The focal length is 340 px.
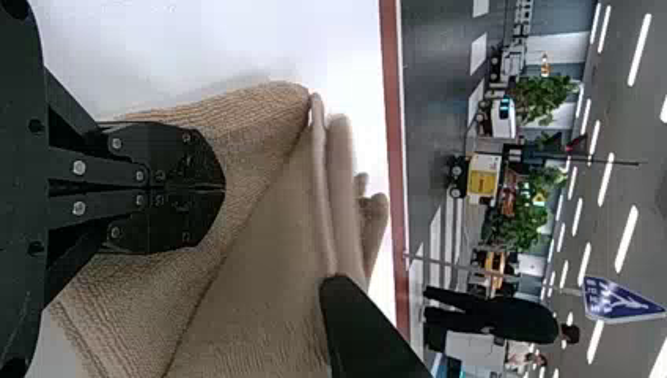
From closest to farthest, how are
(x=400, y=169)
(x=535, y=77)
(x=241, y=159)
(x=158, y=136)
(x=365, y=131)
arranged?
(x=158, y=136), (x=241, y=159), (x=365, y=131), (x=400, y=169), (x=535, y=77)

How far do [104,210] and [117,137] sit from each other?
31 mm

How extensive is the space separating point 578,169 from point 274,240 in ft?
27.358

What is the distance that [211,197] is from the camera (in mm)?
205

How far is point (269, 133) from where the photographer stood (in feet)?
0.813

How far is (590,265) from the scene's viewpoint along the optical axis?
6.291 m

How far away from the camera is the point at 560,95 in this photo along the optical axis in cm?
683.5

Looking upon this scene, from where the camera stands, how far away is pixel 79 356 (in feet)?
0.557

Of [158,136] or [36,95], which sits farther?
[158,136]

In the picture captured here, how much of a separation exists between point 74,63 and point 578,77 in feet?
28.242

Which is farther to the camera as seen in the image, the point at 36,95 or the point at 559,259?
the point at 559,259

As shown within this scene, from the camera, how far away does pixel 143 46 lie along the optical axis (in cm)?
19.3

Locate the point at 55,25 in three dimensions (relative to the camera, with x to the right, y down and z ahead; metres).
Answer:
(-0.132, -0.076, 0.160)

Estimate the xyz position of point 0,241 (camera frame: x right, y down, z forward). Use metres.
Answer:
(-0.086, 0.014, 0.088)

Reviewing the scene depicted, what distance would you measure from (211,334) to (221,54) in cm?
18.5

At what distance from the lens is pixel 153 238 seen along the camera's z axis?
0.557 feet

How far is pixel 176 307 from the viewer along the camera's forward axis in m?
0.209

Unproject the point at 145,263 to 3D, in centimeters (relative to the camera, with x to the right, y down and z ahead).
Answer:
(-10.7, 4.4, 19.3)

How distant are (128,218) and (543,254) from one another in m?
8.878

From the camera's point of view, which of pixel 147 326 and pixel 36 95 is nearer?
pixel 36 95

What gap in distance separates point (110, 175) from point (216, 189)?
0.072 meters

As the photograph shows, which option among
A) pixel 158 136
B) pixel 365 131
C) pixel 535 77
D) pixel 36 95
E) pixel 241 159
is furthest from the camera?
pixel 535 77

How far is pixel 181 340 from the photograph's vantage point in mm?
207
